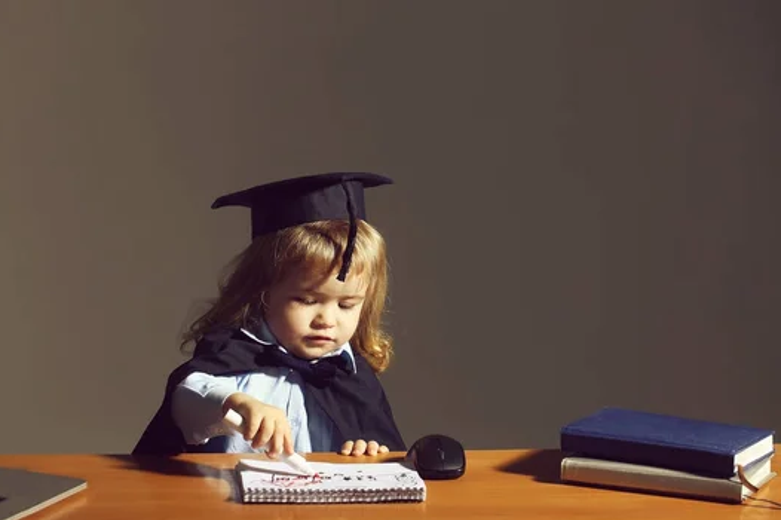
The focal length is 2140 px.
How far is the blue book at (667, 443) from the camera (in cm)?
253.9
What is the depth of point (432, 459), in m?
2.579
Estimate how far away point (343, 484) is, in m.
2.474
